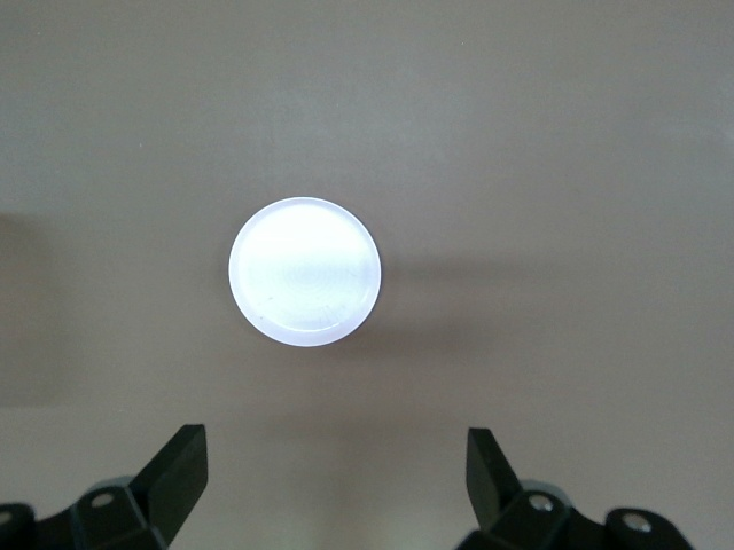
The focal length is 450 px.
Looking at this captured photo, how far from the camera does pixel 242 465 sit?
1.995 ft

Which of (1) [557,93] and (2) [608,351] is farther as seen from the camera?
(2) [608,351]

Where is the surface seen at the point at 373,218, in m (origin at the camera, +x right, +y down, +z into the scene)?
(0.004, -0.072, 0.545)

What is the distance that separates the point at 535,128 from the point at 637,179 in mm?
141

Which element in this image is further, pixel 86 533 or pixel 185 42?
pixel 185 42

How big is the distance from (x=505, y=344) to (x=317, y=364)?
9.65 inches

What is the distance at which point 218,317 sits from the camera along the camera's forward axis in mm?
570

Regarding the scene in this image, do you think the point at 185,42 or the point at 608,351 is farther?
the point at 608,351

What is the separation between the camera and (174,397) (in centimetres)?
59.0

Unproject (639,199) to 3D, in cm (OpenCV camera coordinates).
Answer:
(32.9, -9.4, 53.8)

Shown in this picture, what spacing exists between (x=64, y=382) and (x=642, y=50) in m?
0.831

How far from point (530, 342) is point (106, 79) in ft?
1.996

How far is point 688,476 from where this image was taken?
0.603m

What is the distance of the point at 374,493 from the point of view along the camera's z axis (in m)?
0.613

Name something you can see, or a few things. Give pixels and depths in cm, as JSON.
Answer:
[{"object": "white round plate", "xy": [304, 270], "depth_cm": 55.3}]

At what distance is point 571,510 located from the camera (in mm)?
105

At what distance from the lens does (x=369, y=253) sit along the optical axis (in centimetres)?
54.0

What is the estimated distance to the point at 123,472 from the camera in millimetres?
612
